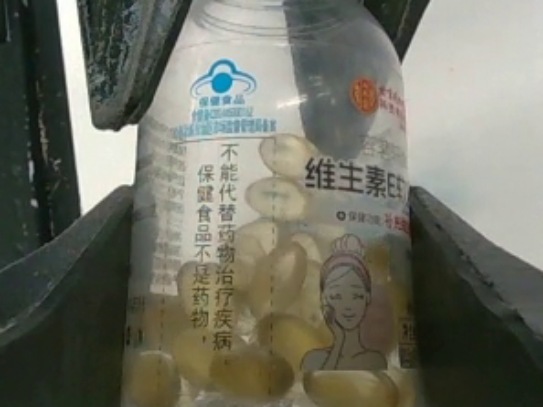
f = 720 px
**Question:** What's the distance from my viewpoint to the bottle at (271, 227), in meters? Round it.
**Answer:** 0.11

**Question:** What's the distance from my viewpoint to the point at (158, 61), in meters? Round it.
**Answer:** 0.12

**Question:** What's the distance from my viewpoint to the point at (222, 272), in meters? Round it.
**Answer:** 0.11

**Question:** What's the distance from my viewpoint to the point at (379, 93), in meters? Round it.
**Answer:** 0.12

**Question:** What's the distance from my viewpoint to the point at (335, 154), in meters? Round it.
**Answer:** 0.11

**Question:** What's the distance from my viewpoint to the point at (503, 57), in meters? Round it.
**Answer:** 0.48

